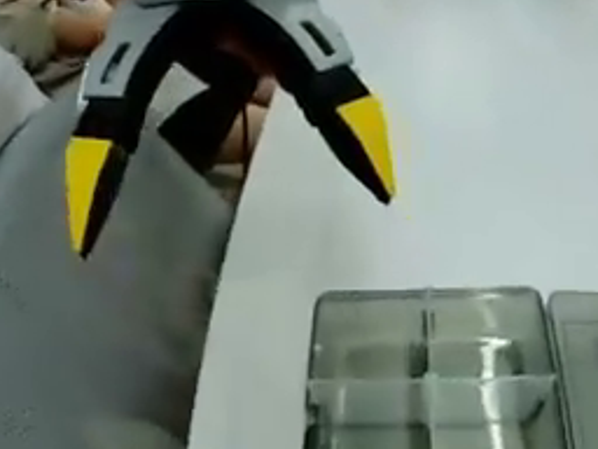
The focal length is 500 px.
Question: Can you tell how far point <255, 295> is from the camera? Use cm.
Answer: Looks like 32.2 cm.

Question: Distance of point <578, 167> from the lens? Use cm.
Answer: 34.9 cm or so.

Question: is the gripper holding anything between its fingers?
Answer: no, it's empty

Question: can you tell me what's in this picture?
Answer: a gripper with black and yellow fingertips is held open near a clear, grayish compartment box on a white surface, with some gray fabric on the left.

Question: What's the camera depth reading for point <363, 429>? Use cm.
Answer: 24.1 cm.

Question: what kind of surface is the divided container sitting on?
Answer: a plain white tabletop

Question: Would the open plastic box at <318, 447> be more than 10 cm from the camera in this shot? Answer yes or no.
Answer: Yes

